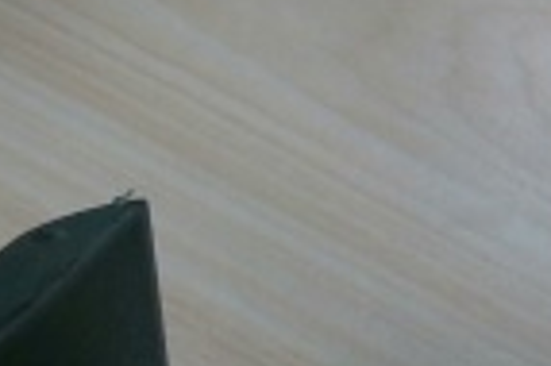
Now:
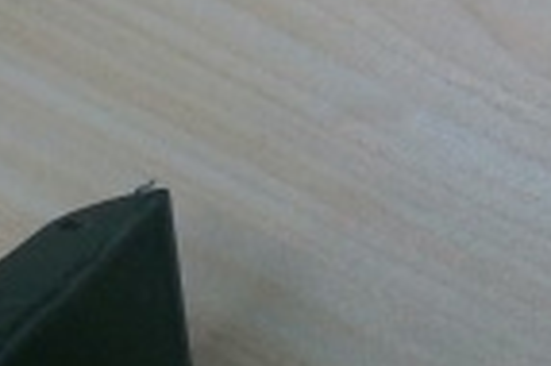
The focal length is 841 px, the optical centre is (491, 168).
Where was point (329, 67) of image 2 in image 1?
[441, 181]
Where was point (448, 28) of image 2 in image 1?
[538, 147]
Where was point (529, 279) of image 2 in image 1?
out of view
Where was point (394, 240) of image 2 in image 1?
[497, 329]
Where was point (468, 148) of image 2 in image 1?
out of view
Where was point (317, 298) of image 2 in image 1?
out of view
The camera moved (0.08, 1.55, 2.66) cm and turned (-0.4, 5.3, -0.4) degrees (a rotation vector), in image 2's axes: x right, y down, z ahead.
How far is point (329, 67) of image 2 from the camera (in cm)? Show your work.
Same point in image 1: (441, 181)
Lens distortion: small
Corrected for the turn = (441, 181) rotated by (0.4, -5.3, 0.4) degrees = (362, 175)
Parallax in y = 175 − 67 = 108 px
Pixels from centre = 175 − 168 = 7 px
Depth = (focal length × move down − pixels from centre × move ahead) ÷ parallax = (841 × 1.55 − 7 × 2.66) ÷ 108 = (1303.55 − 18.62) ÷ 108 = 1284.93 ÷ 108 = 11.9 cm
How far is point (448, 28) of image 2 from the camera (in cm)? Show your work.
Same point in image 1: (538, 147)
Lens distortion: small
Corrected for the turn = (538, 147) rotated by (0.4, -5.3, 0.4) degrees = (460, 141)
Parallax in y = 141 − 28 = 113 px
Pixels from centre = 141 − 168 = -27 px
Depth = (focal length × move down − pixels from centre × move ahead) ÷ parallax = (841 × 1.55 − (-27) × 2.66) ÷ 113 = (1303.55 − (-71.82)) ÷ 113 = 1375.37 ÷ 113 = 12.2 cm
